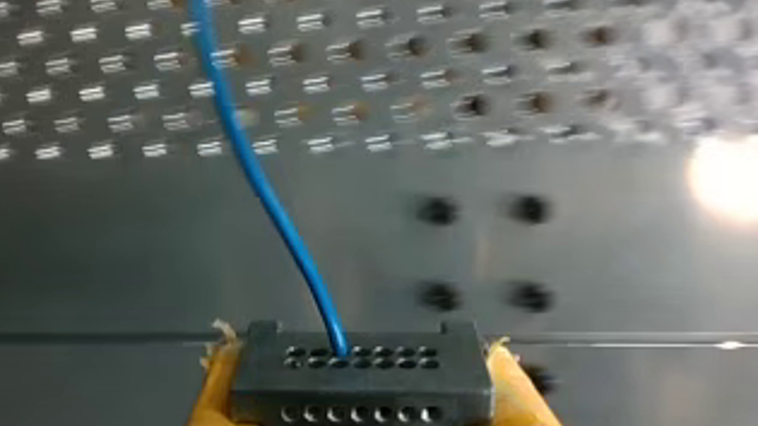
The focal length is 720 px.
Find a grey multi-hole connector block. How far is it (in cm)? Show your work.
Position in the image: (400, 393)
Edges: (234, 385), (492, 385)
Size in pixels = 492 - 234 = 258 px
Actual size ~ 4.1 cm
Depth = focal length * actual size / size in pixels = 720 * 4.1 / 258 = 11.4 cm
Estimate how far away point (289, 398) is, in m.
0.114
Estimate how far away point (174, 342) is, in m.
0.269
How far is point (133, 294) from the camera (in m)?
0.267
